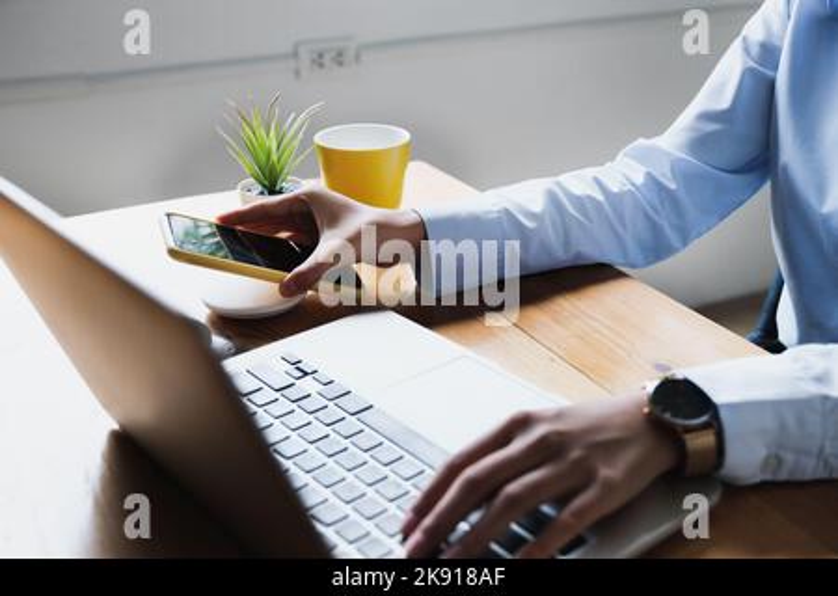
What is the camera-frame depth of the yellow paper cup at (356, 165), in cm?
101.8
